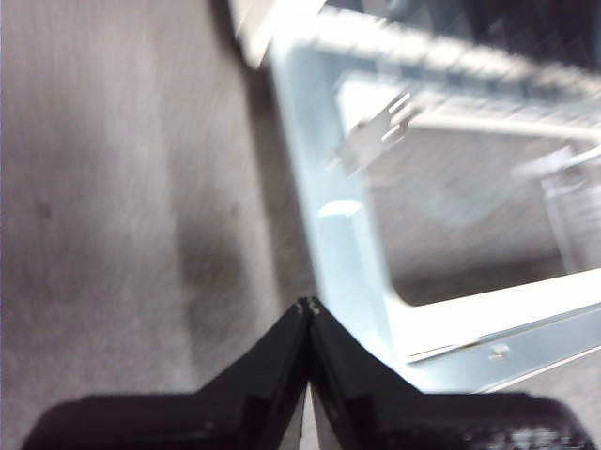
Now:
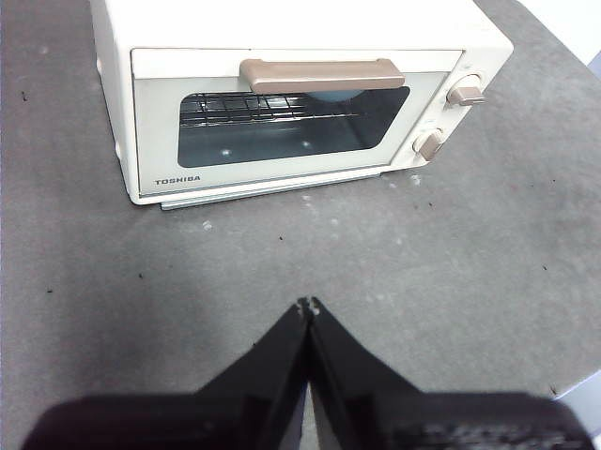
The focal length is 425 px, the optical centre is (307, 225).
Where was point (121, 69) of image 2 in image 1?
out of view
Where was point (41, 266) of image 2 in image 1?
[34, 150]
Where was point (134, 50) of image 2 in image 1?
out of view
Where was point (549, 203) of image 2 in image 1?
out of view
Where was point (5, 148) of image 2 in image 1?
out of view
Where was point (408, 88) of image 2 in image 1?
out of view
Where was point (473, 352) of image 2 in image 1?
out of view
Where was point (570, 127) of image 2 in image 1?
out of view
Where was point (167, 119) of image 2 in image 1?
out of view
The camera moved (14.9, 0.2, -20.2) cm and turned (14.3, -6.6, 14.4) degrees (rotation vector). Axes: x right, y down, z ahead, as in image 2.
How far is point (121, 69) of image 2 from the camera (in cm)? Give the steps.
Same point in image 1: out of view, so can't triangulate
Depth by eye ~ 28.7 cm
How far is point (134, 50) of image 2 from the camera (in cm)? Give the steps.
Same point in image 1: out of view, so can't triangulate
Depth by eye ~ 27.3 cm
